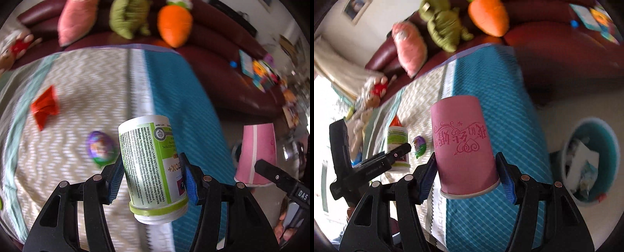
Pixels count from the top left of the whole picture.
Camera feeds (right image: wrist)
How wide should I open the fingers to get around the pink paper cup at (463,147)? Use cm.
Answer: 5.0
